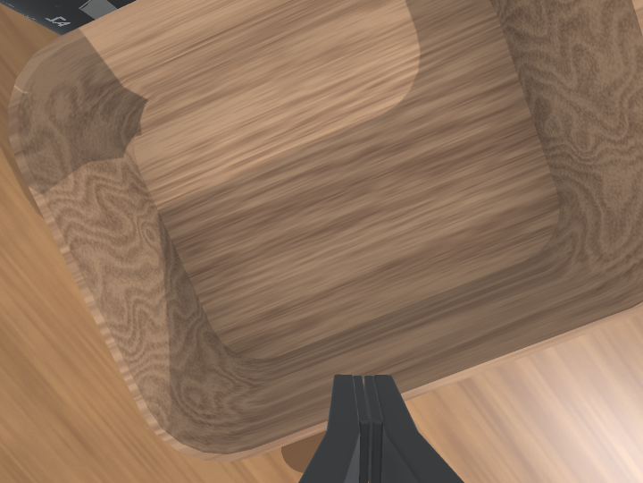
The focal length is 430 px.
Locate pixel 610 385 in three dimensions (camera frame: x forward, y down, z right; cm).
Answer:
(22.3, 7.5, 15.0)

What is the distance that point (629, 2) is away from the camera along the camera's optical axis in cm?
12.3

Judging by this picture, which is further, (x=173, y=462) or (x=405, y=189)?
(x=173, y=462)

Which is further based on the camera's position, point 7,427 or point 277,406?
point 7,427

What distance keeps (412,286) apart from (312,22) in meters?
0.13

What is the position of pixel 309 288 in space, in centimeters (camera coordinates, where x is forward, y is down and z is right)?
(21.6, 2.4, -0.6)

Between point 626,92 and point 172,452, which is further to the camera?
point 172,452

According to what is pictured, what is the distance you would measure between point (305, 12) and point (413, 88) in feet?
0.20

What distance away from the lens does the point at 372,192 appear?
8.21 inches

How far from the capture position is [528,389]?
8.81 inches

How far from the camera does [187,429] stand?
0.499 feet

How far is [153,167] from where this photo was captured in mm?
209

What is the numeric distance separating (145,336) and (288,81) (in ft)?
0.42

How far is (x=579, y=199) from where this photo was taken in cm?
18.9

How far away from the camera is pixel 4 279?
22.2cm

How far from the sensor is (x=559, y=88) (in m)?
0.17

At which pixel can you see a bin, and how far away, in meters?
[335,195], 0.209 meters

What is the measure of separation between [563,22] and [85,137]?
0.18 m
